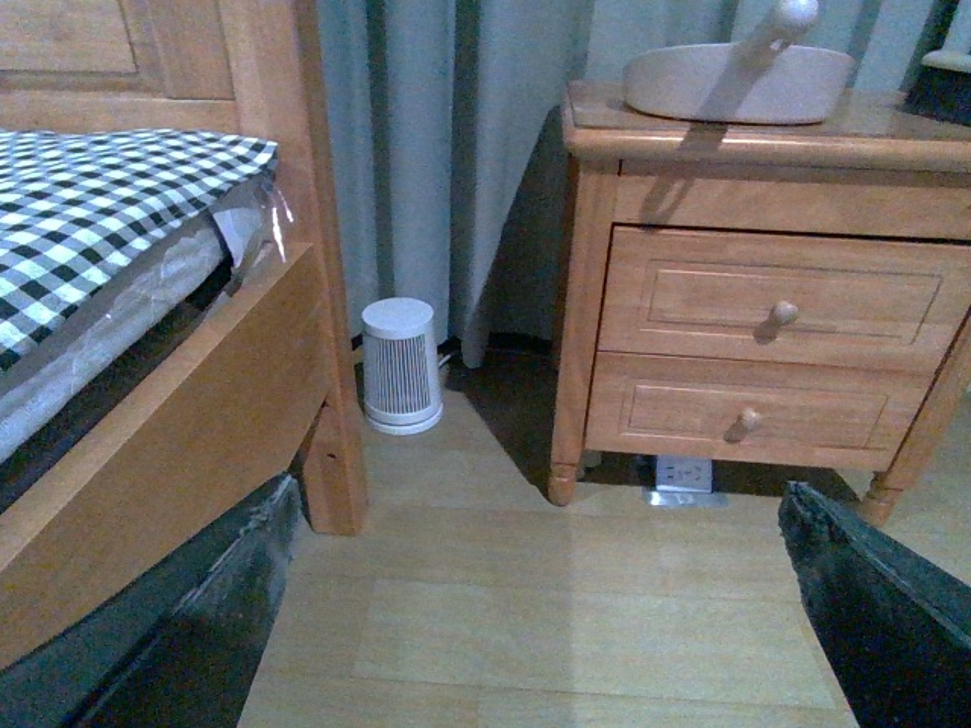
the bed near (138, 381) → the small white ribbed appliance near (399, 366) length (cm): 57.2
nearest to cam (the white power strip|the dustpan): dustpan
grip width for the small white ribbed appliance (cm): 11.8
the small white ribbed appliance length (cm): 21.9
